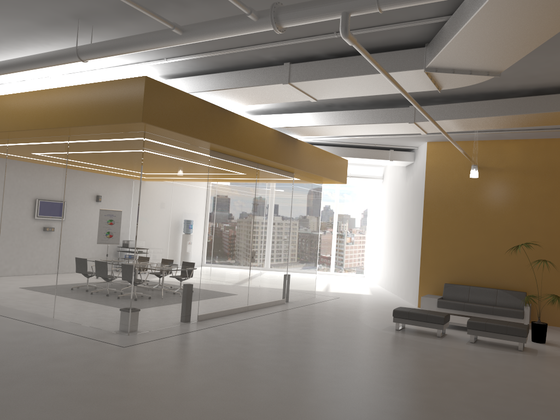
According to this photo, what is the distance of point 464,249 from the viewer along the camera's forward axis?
12593 millimetres

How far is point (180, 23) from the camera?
6.46 metres

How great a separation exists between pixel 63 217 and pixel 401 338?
6525mm

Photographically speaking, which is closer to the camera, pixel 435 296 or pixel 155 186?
pixel 155 186

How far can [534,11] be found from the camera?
464cm

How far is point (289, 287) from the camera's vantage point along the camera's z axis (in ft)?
40.4

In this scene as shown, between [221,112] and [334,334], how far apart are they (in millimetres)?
4545

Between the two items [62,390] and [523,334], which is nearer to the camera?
[62,390]

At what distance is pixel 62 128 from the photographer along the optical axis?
26.7 ft

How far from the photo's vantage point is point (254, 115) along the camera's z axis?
37.6ft

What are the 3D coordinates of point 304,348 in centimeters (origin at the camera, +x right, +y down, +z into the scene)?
(39, 219, 771)

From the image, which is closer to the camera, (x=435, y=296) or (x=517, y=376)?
(x=517, y=376)

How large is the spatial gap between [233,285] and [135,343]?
3.17 meters

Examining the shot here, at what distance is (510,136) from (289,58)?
7.08 m

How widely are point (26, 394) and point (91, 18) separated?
15.4 ft

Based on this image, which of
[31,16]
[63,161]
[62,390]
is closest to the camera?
[62,390]

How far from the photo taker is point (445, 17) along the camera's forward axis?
5.71 m

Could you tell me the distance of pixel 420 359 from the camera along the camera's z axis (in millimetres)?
7514

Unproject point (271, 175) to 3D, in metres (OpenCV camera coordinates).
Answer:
(-0.20, -0.80, 11.37)

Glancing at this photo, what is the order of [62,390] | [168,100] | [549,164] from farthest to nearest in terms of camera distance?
[549,164], [168,100], [62,390]

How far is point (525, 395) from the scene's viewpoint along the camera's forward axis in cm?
607

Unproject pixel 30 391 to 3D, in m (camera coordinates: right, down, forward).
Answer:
(-2.59, 1.89, 5.03)

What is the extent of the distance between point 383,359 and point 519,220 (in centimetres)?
666
